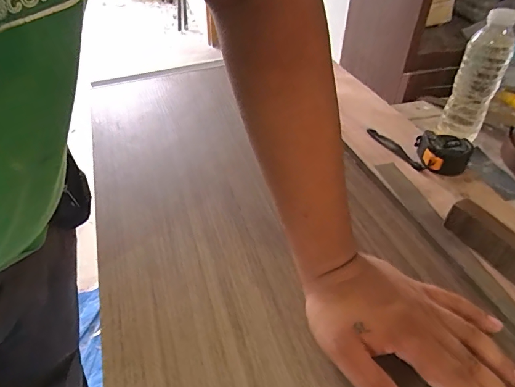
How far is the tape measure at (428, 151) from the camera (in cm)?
54.7
